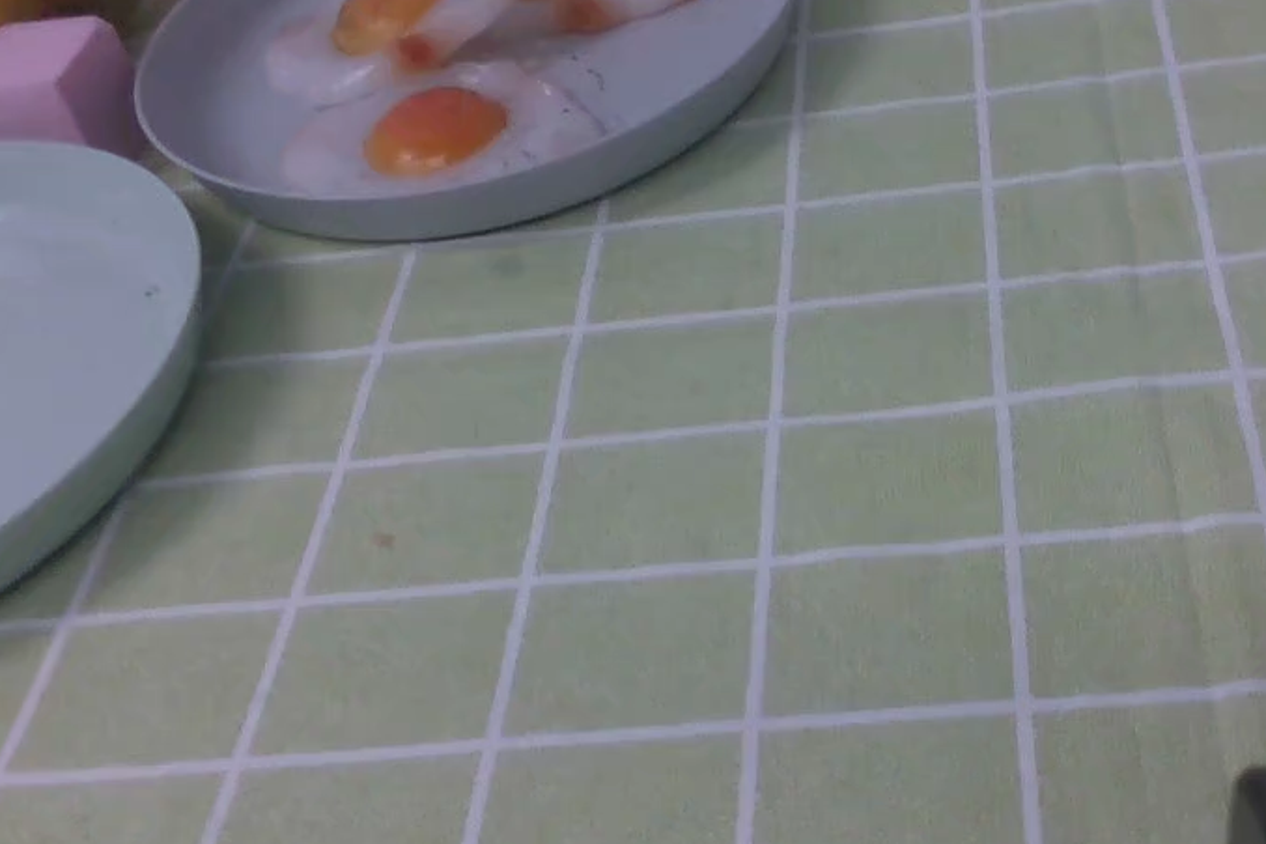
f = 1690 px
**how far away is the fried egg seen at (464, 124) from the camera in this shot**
Looks like 44.7 centimetres.

